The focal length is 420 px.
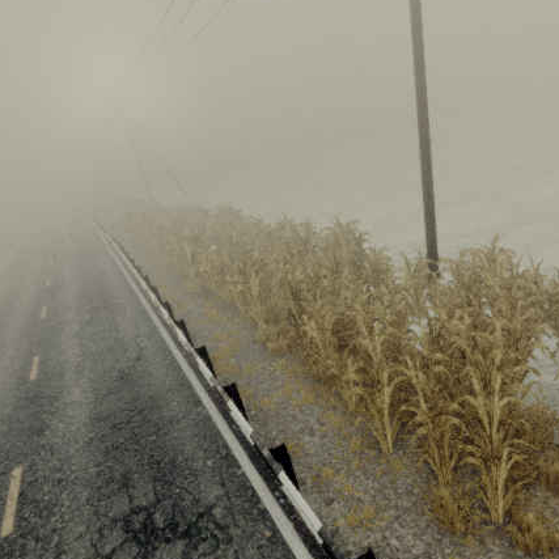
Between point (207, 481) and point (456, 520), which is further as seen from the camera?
point (207, 481)

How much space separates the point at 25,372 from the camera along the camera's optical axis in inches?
489

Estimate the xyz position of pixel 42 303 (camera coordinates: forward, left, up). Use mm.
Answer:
(19159, 10618, -1053)

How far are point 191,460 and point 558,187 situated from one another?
19.4 m

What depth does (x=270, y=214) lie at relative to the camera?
29421mm

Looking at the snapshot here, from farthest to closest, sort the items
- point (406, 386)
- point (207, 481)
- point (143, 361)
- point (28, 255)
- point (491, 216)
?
1. point (28, 255)
2. point (491, 216)
3. point (143, 361)
4. point (406, 386)
5. point (207, 481)

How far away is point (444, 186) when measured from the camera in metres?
24.3

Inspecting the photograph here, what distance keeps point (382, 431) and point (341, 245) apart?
930cm

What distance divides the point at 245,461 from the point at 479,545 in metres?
3.58

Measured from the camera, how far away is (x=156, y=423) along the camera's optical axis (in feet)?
27.9

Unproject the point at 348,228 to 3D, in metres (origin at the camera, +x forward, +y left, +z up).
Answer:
(14.50, -2.43, 1.78)

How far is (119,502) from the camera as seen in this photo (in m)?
6.75

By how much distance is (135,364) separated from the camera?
1119cm

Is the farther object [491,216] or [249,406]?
[491,216]

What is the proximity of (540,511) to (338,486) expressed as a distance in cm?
260

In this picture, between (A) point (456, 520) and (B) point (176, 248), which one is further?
(B) point (176, 248)

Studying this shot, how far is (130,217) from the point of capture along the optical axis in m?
28.2

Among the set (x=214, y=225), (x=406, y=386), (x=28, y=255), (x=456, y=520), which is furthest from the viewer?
(x=28, y=255)

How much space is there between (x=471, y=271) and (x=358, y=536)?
6806 millimetres

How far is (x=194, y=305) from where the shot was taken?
1476 cm

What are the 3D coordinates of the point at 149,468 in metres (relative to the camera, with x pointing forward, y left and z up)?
(7.33, 2.23, -3.25)
